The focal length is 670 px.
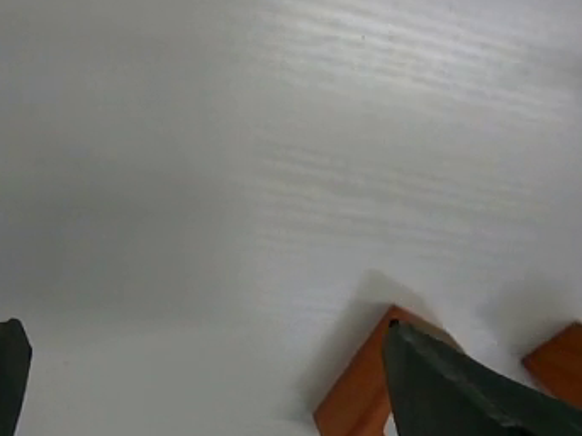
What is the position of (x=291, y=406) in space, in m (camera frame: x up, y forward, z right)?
(-0.078, 0.271, 0.000)

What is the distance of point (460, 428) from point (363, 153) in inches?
6.53

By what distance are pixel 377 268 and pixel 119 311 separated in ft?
0.327

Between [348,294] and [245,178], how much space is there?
6.2 cm

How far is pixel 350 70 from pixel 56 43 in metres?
0.098

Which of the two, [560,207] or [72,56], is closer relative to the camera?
[72,56]

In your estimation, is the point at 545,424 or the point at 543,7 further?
the point at 543,7

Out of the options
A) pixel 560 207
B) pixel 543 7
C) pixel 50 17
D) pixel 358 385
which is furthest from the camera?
pixel 560 207

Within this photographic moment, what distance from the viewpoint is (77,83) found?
0.217 metres

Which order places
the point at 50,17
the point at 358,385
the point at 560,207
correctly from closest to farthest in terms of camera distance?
the point at 358,385 → the point at 50,17 → the point at 560,207

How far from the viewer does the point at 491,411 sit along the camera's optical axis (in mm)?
90

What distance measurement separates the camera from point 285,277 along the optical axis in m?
0.253

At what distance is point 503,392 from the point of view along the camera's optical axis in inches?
3.91

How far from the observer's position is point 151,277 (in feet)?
0.794

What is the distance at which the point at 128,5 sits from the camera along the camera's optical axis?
21.3cm

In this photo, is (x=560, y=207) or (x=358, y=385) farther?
(x=560, y=207)

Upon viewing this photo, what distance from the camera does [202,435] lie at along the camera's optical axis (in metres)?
0.268

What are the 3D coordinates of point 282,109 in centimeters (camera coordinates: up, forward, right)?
(3.7, 23.3, -0.3)

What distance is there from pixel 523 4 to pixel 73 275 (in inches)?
7.25

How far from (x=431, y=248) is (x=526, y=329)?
0.194 ft

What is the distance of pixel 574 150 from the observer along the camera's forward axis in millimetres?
260

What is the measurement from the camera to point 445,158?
25.0 centimetres

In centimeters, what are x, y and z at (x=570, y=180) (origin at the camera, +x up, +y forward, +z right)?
(1.4, 26.3, 10.6)
